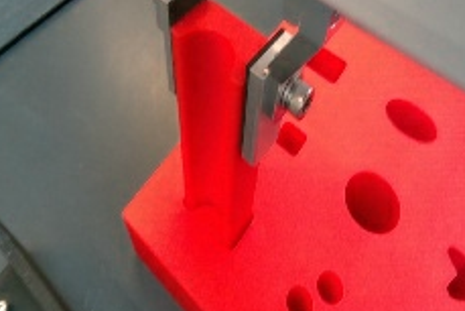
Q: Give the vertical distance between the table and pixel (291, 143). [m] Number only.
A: 0.036
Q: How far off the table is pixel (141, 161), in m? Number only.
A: 0.000
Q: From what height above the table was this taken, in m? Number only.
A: 0.226
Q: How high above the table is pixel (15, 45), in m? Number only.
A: 0.000
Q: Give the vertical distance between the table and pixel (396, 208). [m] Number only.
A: 0.045
